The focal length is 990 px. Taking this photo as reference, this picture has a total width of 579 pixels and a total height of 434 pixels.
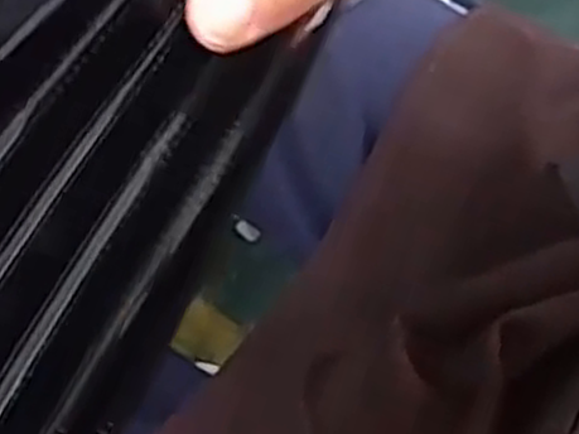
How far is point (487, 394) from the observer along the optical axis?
0.465 meters

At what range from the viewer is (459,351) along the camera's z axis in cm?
47.4

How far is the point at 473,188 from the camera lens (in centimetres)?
52.1

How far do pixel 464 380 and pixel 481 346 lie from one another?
1.7 cm

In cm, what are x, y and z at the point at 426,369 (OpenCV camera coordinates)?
(6.0, 6.8, 47.8)

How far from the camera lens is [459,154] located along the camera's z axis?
0.525 m

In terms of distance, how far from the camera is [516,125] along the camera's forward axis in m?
0.521

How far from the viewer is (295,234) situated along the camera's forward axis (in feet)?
1.826

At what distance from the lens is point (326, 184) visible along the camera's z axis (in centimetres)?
54.6

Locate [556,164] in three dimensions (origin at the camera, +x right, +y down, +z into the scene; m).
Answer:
(0.126, -0.026, 0.512)

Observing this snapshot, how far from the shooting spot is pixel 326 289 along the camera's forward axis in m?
0.553

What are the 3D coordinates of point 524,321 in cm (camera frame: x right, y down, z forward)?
(10.0, 4.5, 47.0)

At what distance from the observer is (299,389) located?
0.546 metres
